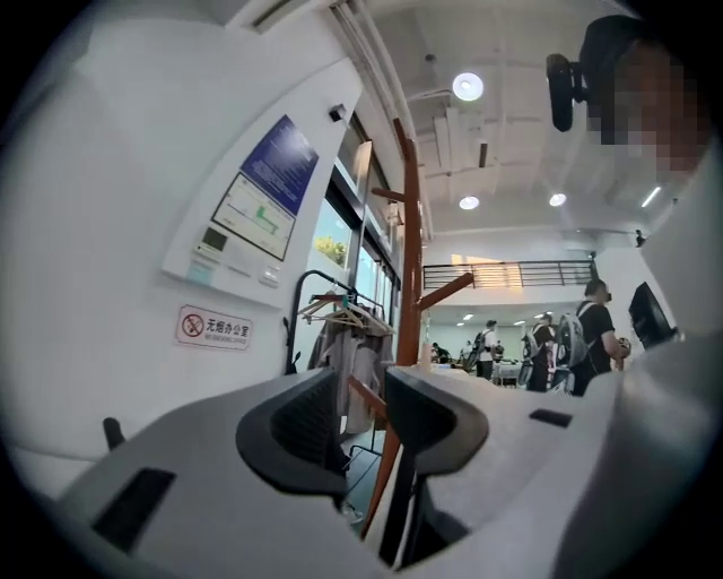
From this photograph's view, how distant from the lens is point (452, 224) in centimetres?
507.0

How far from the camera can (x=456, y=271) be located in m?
4.909

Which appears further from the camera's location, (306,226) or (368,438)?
(368,438)

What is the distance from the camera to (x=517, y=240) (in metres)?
4.237

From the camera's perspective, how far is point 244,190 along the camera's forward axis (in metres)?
0.458

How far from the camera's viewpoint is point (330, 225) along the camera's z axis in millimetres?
1558

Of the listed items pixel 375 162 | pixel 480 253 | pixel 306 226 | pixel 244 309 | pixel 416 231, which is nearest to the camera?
pixel 416 231

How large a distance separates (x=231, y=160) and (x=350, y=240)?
151.6cm

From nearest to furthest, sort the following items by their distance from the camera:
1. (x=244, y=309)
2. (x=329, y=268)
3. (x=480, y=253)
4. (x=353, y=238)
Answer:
(x=244, y=309) → (x=329, y=268) → (x=353, y=238) → (x=480, y=253)

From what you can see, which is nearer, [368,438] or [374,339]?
[374,339]

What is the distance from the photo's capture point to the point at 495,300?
163.77 inches

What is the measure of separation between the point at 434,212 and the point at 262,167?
5.486 m

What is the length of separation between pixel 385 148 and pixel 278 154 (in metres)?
2.942

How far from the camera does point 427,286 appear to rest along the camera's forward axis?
202.67 inches

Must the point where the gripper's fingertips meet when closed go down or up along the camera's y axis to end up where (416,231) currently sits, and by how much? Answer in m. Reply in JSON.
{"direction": "up", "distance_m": 0.142}

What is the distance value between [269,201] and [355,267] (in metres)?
1.245

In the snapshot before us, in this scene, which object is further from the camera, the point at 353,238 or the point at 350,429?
the point at 353,238

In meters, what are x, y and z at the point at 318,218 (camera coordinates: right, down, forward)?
(-0.218, -0.345, 0.826)

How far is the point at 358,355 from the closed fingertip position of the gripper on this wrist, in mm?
1022

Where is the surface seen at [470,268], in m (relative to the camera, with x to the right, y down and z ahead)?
(3.396, -0.547, 4.748)

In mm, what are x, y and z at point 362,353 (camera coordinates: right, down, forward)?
(8, 433, 1056)

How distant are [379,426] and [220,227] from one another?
1.347m

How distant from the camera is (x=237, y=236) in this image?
45.5 cm

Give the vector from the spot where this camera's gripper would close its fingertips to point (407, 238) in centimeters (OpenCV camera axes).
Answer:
(6.7, -13.1, 15.4)

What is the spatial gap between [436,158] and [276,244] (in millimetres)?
4430

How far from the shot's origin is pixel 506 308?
4.062 m

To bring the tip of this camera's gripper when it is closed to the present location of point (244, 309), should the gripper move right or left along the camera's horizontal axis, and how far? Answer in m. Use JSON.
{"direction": "left", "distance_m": 0.398}
